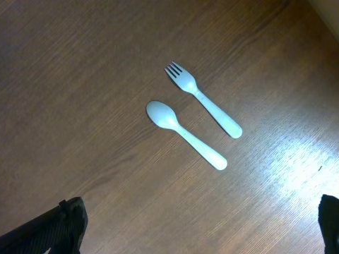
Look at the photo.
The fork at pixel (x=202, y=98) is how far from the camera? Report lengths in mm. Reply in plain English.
The camera is 363 mm from the fork at pixel (x=202, y=98).

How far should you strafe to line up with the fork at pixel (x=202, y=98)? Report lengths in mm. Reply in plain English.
About 7 mm right, I think.

